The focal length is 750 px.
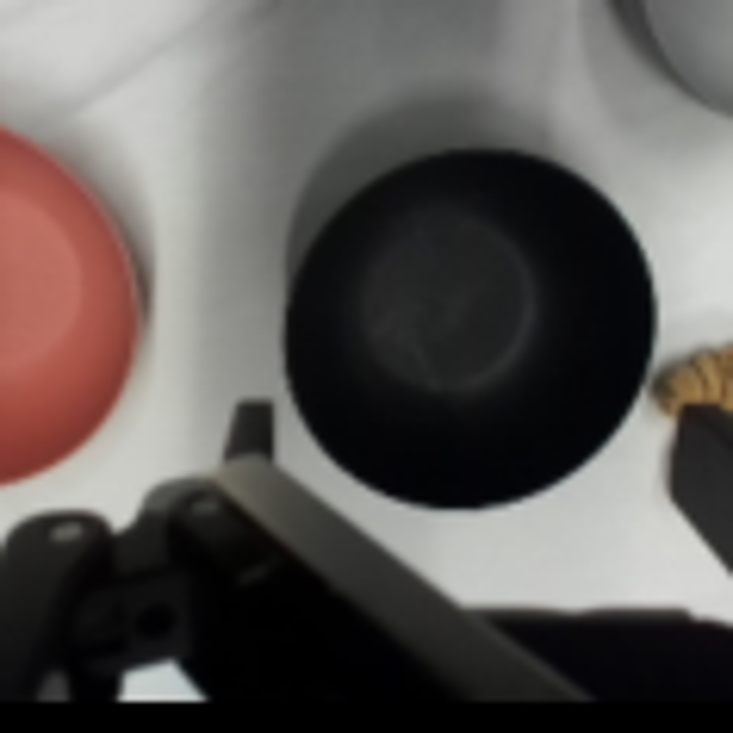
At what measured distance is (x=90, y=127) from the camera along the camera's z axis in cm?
36.0

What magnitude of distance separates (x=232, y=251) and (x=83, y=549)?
0.304 m

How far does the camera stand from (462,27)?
36.7 cm

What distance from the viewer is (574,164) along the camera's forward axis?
39.5 centimetres

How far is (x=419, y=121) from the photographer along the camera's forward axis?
0.378 meters

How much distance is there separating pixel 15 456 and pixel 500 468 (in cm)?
24.3

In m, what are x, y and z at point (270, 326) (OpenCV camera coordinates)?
(-0.052, -0.022, 0.402)

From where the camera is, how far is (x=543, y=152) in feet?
1.283

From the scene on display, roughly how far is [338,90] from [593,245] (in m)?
0.147

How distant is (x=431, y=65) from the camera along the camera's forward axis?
37.1 centimetres

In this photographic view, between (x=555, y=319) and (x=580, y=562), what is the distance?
0.519 feet

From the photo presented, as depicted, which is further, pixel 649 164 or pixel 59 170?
pixel 649 164

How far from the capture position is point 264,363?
1.340 ft

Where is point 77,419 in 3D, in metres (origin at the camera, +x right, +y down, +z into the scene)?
(-0.141, 0.026, 0.362)

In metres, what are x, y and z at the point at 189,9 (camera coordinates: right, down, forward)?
(-0.086, -0.173, 0.349)

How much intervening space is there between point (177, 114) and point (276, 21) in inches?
2.63

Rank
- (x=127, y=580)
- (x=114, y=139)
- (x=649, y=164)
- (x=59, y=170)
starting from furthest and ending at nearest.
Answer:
(x=649, y=164) → (x=114, y=139) → (x=59, y=170) → (x=127, y=580)

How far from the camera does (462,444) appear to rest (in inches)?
16.29

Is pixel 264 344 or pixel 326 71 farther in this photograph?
pixel 264 344

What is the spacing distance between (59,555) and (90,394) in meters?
0.289

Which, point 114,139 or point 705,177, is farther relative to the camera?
point 705,177

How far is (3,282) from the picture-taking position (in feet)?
1.240

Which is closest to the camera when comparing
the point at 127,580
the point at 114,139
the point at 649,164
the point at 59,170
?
the point at 127,580
